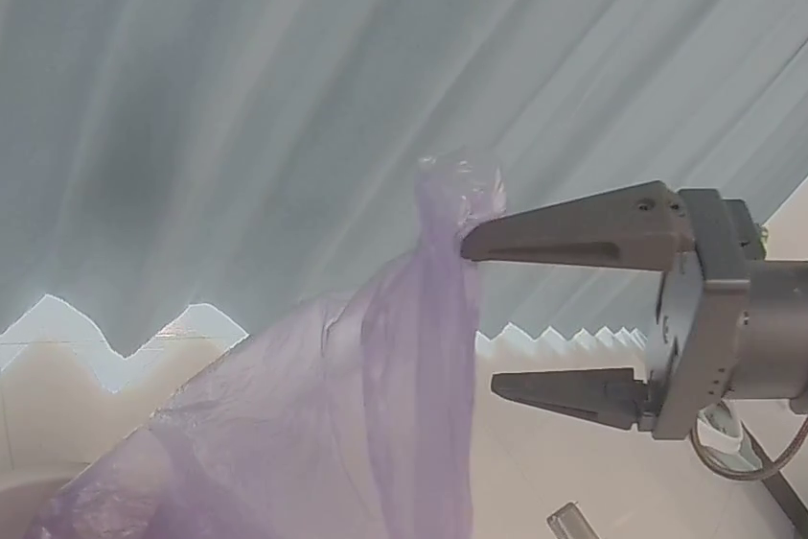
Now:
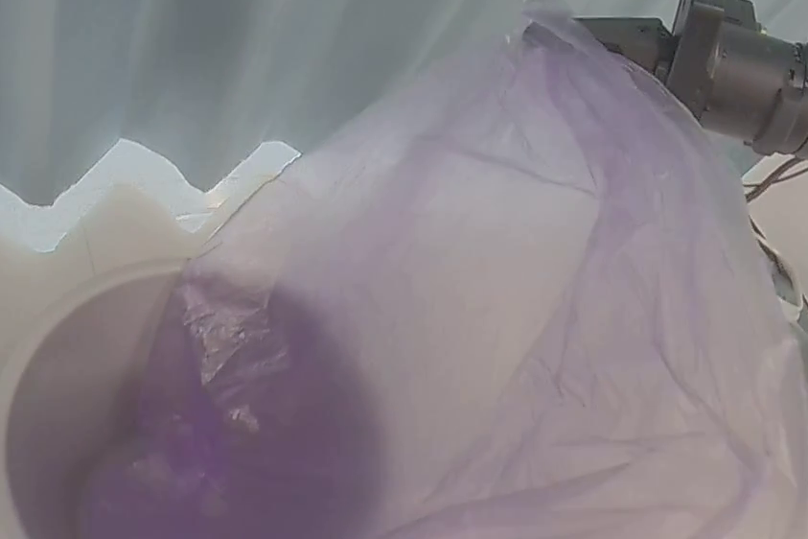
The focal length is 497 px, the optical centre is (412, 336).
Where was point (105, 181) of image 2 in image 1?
[27, 337]
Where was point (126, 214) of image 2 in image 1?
[45, 374]
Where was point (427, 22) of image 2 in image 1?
[351, 195]
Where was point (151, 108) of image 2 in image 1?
[77, 268]
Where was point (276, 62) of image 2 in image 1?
[202, 231]
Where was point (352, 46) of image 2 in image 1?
[279, 215]
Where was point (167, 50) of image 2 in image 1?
[93, 213]
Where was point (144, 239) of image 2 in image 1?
[61, 400]
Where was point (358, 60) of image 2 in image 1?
[285, 230]
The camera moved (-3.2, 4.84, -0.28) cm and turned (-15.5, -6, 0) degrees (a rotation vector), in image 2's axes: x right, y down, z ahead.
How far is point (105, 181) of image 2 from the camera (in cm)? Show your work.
Same point in image 1: (27, 337)
Lens distortion: too large to triangulate
Depth ≈ 55.4 cm
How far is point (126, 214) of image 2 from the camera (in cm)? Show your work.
Same point in image 1: (45, 374)
Lens distortion: too large to triangulate
Depth ≈ 55.0 cm
